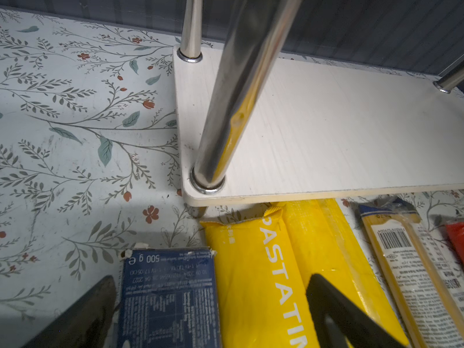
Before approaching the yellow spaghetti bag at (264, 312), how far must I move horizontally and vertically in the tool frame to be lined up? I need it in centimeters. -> Right: 4.2 cm; down: 7.4 cm.
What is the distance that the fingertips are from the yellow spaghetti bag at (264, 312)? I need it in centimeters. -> 9.0 cm.
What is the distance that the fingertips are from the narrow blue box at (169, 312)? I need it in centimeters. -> 6.5 cm.
